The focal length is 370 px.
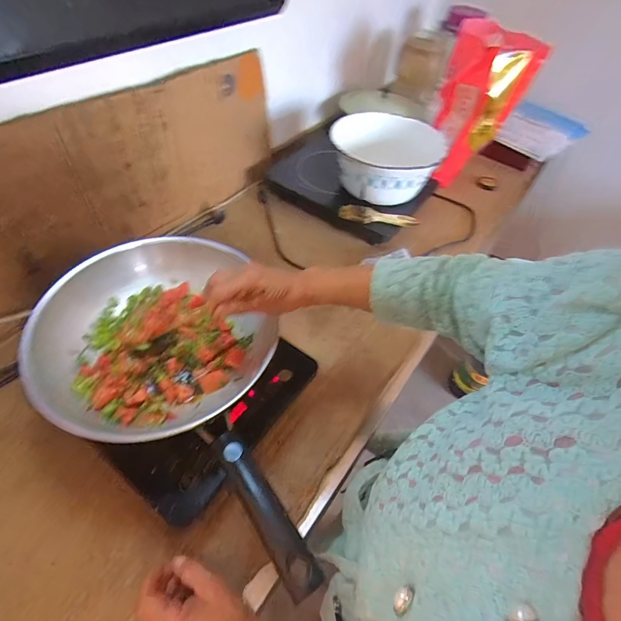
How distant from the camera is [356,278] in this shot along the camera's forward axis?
0.452 metres

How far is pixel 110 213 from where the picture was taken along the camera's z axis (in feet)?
2.224

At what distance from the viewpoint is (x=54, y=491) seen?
48.2cm

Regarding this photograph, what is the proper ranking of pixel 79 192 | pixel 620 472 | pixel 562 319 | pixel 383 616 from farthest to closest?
pixel 79 192 → pixel 383 616 → pixel 562 319 → pixel 620 472

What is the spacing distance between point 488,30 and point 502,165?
1.203ft

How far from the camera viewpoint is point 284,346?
1.906 ft

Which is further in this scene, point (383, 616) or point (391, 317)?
point (391, 317)

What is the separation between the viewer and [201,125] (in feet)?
2.501

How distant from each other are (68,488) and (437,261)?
55.9 cm

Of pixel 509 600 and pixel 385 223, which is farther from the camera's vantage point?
pixel 385 223

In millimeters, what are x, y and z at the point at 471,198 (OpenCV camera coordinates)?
(454, -315, 1033)

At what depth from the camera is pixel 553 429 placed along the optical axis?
20.5cm

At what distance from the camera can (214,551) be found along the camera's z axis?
45.1cm

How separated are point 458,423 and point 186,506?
34.9 centimetres

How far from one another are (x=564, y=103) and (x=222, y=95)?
2.979ft

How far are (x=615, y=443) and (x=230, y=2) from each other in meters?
0.900

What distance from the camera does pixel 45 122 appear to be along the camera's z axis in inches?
20.45

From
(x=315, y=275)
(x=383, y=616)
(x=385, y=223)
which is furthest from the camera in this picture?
(x=385, y=223)

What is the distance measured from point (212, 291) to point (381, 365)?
33.2 cm

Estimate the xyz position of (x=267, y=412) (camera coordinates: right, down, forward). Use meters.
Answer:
(-0.062, 0.145, 0.523)

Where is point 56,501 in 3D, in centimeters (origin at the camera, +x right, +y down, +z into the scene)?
(-32.9, 24.9, 47.6)

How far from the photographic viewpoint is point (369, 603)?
10.68 inches

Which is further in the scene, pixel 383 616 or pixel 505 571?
pixel 383 616
